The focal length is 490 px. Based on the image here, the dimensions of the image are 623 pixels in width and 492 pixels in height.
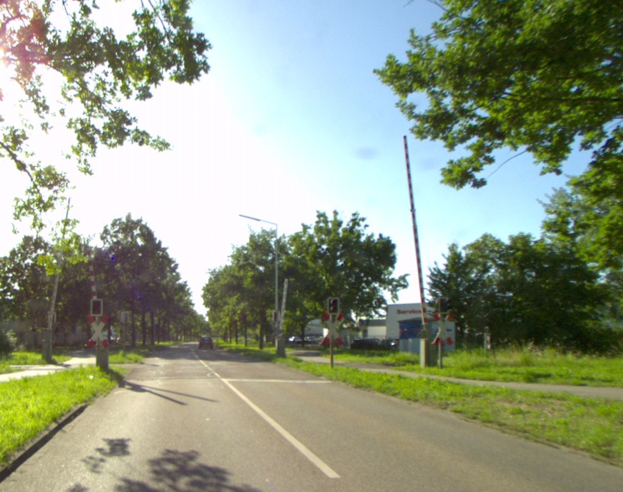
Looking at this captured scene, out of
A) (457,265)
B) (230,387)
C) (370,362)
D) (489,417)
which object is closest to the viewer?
(489,417)

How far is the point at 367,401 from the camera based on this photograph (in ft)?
38.4

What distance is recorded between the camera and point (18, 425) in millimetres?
6378

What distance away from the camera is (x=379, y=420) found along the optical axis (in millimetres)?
9207

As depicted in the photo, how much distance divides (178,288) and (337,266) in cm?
2363

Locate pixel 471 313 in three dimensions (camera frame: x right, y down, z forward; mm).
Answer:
(10742, 5085, 39445)

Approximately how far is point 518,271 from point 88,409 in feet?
115

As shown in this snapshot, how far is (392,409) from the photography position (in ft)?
35.3

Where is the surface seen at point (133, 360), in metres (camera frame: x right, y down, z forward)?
(-9.66, 6.01, 24.67)

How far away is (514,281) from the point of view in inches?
1579

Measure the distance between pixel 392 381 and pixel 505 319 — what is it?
1029 inches

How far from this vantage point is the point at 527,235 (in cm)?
4408

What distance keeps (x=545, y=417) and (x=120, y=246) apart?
137ft

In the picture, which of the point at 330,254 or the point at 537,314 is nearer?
the point at 537,314

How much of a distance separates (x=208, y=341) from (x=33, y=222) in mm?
44209

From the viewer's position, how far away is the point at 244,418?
8459mm

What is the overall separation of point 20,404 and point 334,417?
6.34 metres

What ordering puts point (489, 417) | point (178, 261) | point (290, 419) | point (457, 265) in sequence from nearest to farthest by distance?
point (290, 419) → point (489, 417) → point (457, 265) → point (178, 261)

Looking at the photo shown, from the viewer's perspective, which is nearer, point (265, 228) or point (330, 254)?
point (265, 228)

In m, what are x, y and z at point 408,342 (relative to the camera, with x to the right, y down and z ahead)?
(5.88, 6.41, 34.33)

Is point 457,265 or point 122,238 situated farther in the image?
point 122,238

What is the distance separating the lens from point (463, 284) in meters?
41.2

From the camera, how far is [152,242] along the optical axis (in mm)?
46662
